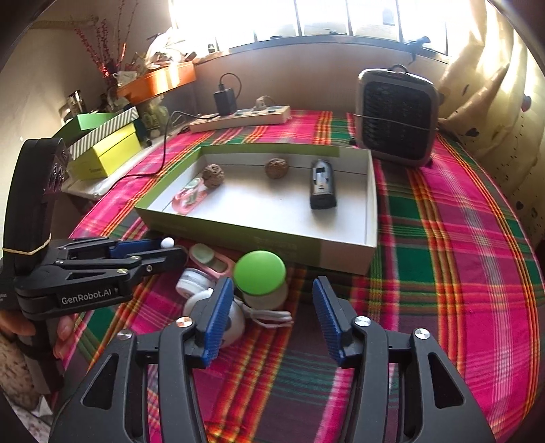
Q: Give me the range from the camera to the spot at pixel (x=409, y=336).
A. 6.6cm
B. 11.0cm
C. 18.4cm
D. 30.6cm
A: A
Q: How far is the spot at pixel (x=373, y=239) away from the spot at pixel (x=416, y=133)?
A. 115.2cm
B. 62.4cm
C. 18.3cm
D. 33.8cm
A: C
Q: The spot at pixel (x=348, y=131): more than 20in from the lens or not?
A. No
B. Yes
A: A
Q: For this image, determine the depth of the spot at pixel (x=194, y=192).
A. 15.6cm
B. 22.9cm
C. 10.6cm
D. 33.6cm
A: B
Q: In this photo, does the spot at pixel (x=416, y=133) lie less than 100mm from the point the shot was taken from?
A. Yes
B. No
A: B
